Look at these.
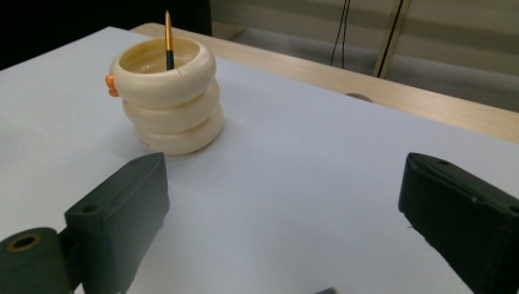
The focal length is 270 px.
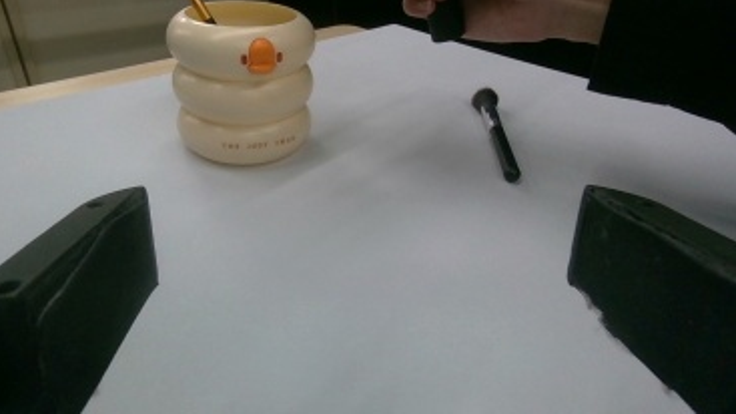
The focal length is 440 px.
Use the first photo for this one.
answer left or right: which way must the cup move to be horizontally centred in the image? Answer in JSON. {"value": "right"}
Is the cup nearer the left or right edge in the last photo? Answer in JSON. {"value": "left"}
